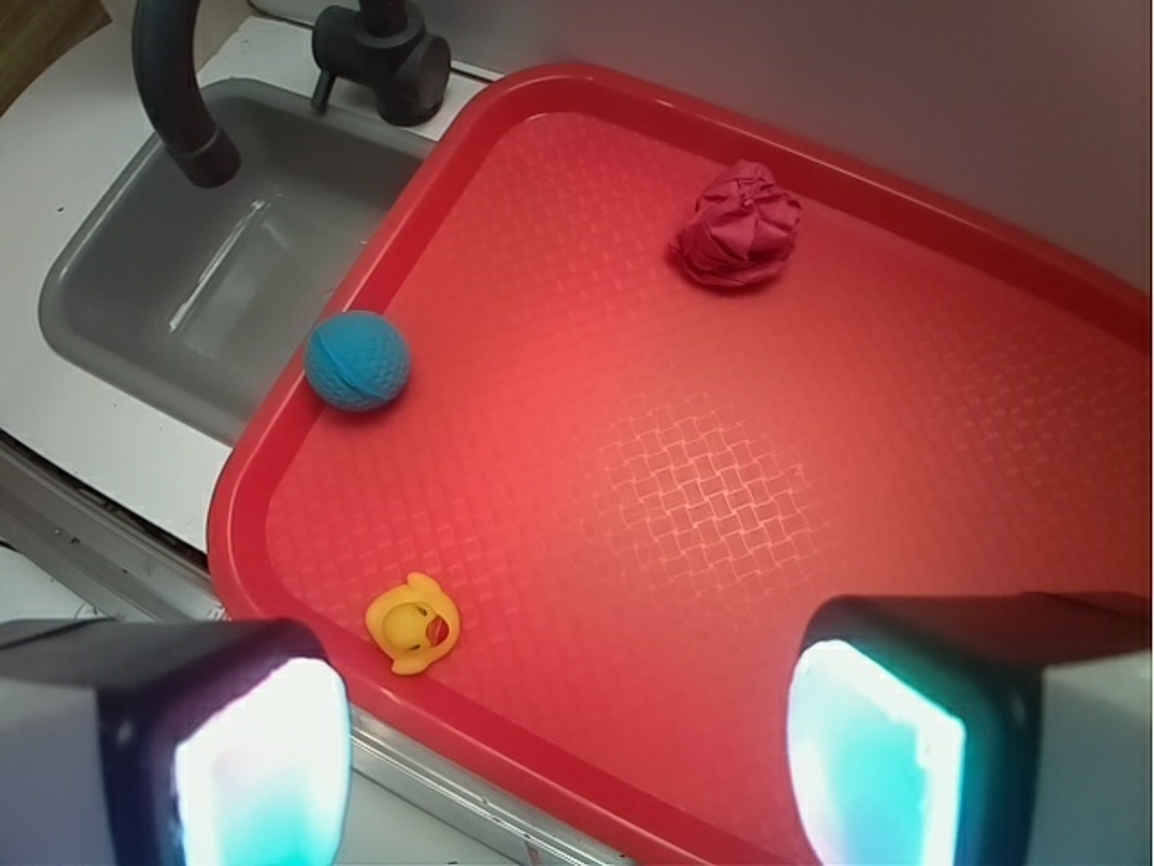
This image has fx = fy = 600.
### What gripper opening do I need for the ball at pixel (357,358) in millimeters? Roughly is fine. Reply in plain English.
It measures about 41 millimeters.

